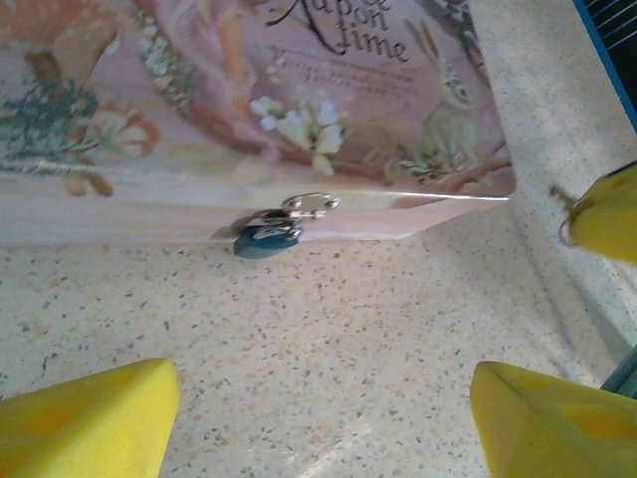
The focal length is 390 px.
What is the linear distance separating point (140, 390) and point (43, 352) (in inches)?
4.40

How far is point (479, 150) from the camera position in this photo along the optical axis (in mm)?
192

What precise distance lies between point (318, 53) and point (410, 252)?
0.504 ft

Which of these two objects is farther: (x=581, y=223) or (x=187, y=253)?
(x=187, y=253)

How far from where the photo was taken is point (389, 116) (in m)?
0.168

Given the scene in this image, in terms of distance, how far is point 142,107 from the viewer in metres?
0.115

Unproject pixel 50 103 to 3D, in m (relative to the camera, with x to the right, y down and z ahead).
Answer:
(-0.072, -0.036, 0.102)

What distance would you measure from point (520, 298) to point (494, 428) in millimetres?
262

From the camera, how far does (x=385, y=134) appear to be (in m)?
0.163

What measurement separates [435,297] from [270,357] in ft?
0.416

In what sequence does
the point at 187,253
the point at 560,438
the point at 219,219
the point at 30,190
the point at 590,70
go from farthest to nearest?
the point at 590,70 → the point at 187,253 → the point at 219,219 → the point at 30,190 → the point at 560,438

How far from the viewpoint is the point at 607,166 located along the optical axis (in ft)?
1.504

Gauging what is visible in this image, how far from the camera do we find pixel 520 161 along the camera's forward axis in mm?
367

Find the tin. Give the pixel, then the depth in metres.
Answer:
(250, 101), 0.134 metres

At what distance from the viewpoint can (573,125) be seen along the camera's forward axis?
44.3cm

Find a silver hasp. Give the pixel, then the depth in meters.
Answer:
(312,204), 0.148 meters

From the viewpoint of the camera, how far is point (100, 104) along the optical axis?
109mm

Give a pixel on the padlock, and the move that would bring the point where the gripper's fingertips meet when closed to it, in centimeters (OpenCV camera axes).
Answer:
(265, 239), offset (-2.5, -3.4, 7.8)

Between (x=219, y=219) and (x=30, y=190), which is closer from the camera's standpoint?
(x=30, y=190)

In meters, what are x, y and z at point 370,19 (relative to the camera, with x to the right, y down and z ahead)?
(0.024, -0.102, 0.179)
